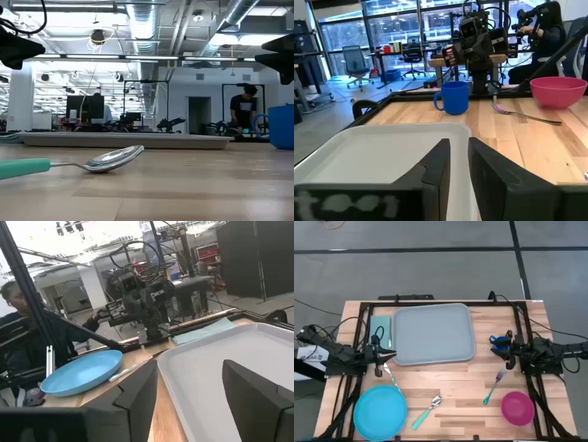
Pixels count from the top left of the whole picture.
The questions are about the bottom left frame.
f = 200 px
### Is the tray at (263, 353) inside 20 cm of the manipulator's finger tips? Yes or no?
no

